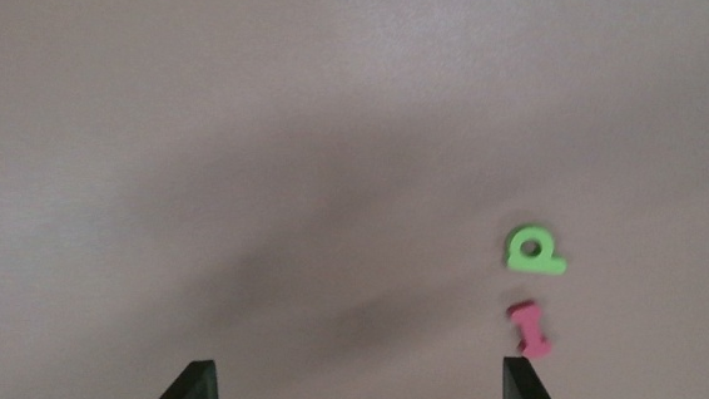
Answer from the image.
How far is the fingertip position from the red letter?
13.6 centimetres

